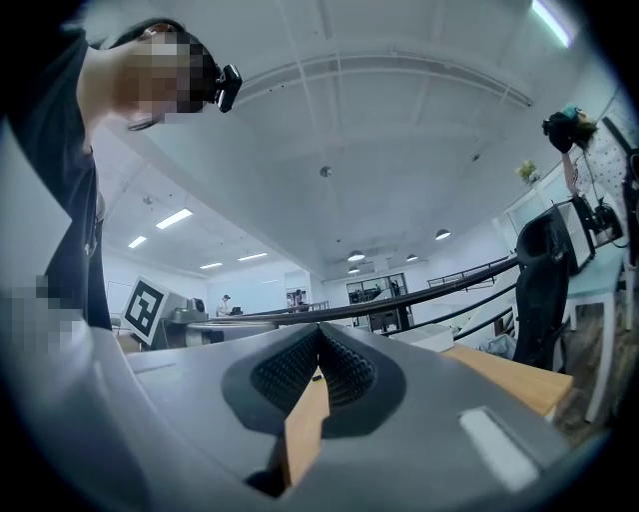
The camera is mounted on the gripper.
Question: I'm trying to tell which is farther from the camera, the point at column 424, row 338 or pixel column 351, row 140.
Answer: pixel column 351, row 140

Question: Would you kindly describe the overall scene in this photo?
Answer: This is a wide fisheye view of a bright indoor room with a white ceiling, seen from a gripper with dark textured fingers. A person in dark clothing with a device strapped to their head stands at the left, and a black-and-white square marker is visible nearby. Furniture and a dark chair-like object are on the right, with more people and equipment in the background.

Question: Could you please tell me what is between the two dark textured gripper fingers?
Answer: A flat, light brown piece

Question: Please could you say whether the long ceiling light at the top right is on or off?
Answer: The ceiling light at the top right is on.

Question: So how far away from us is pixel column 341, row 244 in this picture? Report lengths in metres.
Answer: roughly 6.00 m

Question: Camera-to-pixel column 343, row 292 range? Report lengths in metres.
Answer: roughly 7.14 m

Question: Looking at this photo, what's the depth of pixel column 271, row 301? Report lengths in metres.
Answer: roughly 5.24 m

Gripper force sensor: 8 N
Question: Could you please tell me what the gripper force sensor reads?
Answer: 8 N

